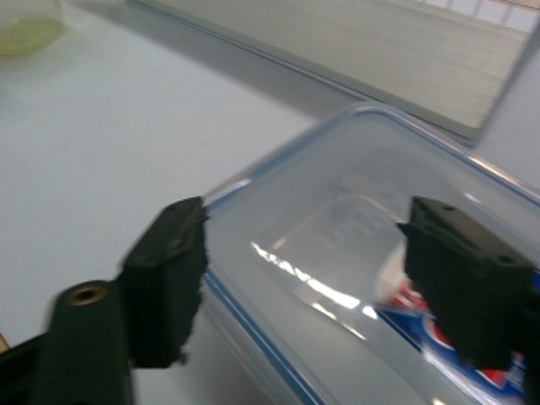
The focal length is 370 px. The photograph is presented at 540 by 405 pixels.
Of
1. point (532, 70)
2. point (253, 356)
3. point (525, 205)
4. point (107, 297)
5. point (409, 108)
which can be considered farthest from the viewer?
point (532, 70)

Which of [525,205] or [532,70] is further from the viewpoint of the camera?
[532,70]

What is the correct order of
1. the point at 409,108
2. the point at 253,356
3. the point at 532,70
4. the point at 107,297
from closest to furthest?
the point at 107,297, the point at 253,356, the point at 409,108, the point at 532,70

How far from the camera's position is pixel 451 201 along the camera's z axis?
0.23 m

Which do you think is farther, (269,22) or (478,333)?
(269,22)

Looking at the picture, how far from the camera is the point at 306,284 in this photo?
0.648 feet

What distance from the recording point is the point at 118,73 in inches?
12.77

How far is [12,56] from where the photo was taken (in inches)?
13.68

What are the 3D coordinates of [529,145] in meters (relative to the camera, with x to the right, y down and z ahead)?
(0.179, -0.039, 0.249)

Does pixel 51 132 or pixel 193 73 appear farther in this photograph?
pixel 193 73

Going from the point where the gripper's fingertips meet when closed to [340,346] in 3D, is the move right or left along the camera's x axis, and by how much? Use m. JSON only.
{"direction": "right", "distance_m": 0.024}

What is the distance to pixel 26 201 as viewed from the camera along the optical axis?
0.789 ft

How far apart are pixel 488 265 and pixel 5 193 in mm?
281

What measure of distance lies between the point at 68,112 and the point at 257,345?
0.788ft

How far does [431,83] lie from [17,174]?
30.6 centimetres

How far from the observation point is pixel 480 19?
0.33 m

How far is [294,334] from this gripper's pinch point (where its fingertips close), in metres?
0.09

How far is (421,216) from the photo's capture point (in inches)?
3.58

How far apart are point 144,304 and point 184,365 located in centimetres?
12.2

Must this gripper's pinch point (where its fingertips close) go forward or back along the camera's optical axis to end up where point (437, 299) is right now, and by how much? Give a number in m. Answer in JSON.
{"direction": "back", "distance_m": 0.028}

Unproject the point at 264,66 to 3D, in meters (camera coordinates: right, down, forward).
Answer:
(-0.005, -0.119, 0.321)

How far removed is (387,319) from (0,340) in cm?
19.6

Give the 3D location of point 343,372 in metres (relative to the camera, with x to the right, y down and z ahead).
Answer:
(0.034, 0.079, 0.171)

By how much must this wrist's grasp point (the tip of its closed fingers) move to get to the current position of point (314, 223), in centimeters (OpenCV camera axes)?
(1.7, 0.6, 10.9)

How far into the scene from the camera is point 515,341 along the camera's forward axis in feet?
0.23

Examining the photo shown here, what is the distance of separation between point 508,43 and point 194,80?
269 millimetres

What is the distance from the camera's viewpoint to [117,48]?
13.78 inches
